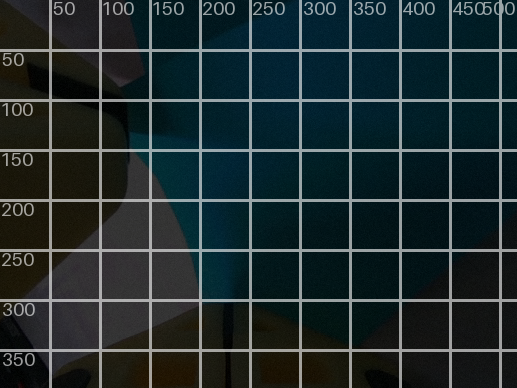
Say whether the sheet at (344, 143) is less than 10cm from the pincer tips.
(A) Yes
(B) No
A
